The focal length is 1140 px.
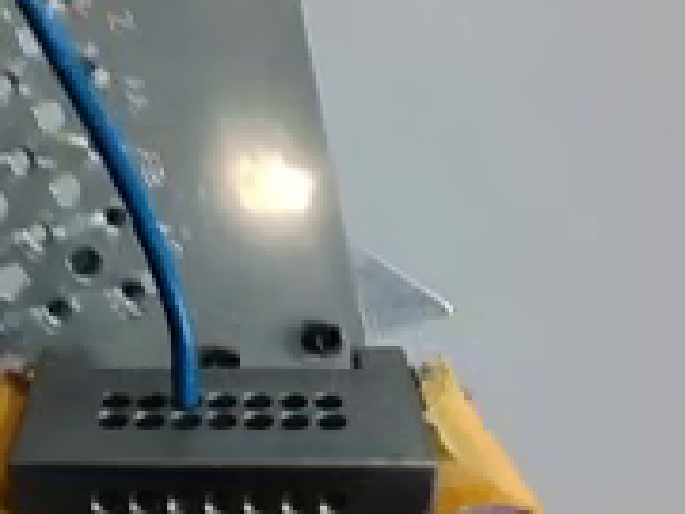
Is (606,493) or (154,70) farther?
(606,493)

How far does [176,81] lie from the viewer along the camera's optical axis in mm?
296

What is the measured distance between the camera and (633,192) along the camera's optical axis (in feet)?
1.28

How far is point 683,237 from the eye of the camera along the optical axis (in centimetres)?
39.9

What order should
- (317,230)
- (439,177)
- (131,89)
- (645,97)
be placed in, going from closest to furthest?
(131,89)
(317,230)
(439,177)
(645,97)

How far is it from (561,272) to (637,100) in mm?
61

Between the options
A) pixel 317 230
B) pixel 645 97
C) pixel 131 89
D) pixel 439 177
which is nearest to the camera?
pixel 131 89

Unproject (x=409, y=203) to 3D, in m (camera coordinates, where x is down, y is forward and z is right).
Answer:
(-0.017, 0.359, 0.020)

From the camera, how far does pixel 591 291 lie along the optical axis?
38.8cm

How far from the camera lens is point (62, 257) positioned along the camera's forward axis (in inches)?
11.34

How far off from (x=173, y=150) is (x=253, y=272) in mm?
39

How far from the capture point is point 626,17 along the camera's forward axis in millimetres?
384

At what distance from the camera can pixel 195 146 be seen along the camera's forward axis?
29.9cm

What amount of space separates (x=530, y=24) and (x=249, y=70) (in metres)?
0.11

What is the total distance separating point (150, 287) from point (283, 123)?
0.06 m

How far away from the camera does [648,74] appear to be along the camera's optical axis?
389 millimetres

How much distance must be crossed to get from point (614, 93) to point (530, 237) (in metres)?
0.06

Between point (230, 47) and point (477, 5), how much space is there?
97 mm

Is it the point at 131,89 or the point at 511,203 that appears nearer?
the point at 131,89

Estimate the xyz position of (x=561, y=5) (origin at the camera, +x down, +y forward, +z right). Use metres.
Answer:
(-0.080, 0.375, 0.068)

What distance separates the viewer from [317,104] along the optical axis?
31.1 cm

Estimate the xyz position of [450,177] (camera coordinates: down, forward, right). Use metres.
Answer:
(-0.025, 0.365, 0.034)

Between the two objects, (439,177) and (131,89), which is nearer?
(131,89)
